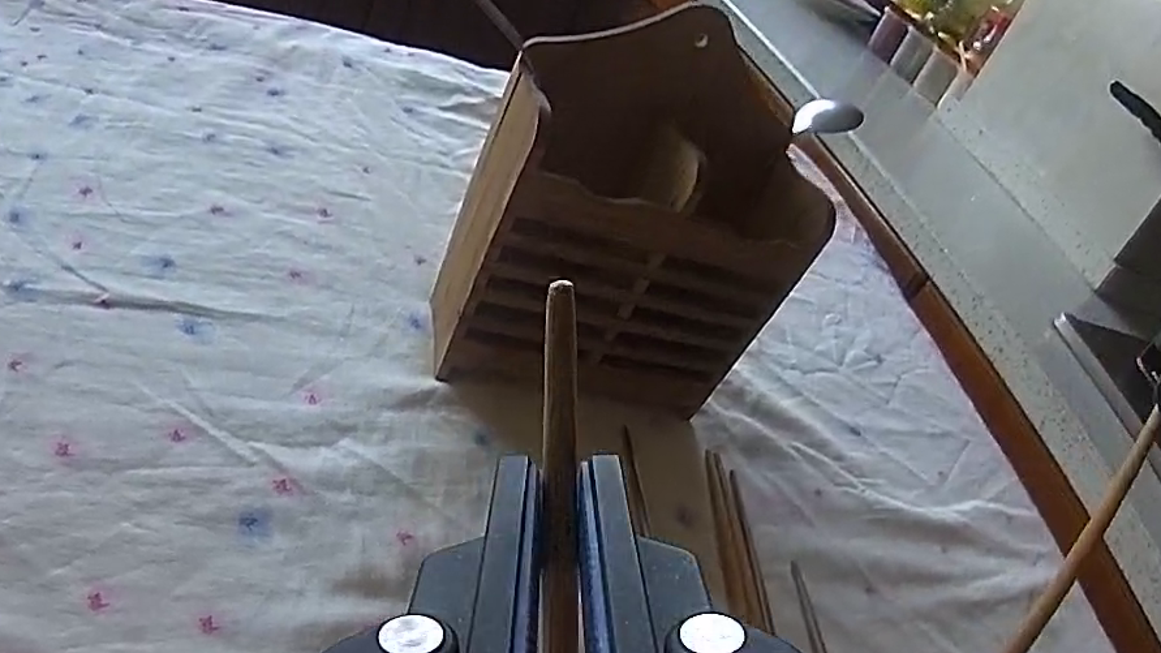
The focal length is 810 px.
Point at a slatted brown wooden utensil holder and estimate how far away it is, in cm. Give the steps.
Pixel: (636, 170)
Edge pixels: (588, 391), (717, 9)
Span in the image = sqrt((717 - 588)^2 + (391 - 9)^2) = 403 px
Physical span ≈ 19.9 cm
Depth = focal length * physical span / span in the image = 810 * 19.9 / 403 = 40.0 cm
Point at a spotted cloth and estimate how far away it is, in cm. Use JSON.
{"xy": [57, 399], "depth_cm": 27.8}
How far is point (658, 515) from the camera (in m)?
0.377
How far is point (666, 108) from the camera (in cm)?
37.0
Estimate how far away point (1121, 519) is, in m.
0.453
